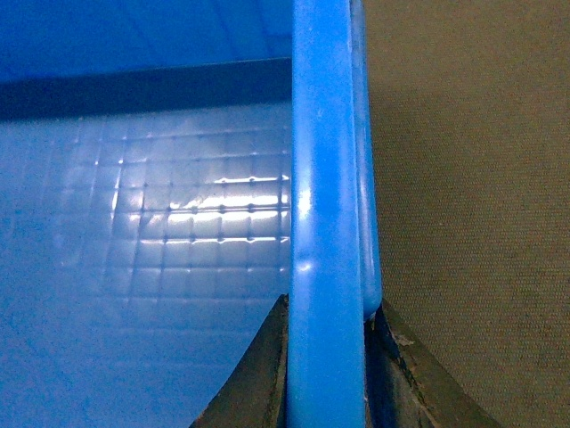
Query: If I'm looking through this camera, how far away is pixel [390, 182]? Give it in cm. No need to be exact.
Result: 24 cm
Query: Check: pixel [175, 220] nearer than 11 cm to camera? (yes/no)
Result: No
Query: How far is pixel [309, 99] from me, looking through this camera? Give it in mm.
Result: 81 mm
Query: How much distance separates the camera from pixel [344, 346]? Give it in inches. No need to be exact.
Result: 3 in
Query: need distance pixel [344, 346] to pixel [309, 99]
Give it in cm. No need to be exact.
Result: 5 cm
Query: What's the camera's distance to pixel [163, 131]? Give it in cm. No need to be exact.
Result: 27 cm
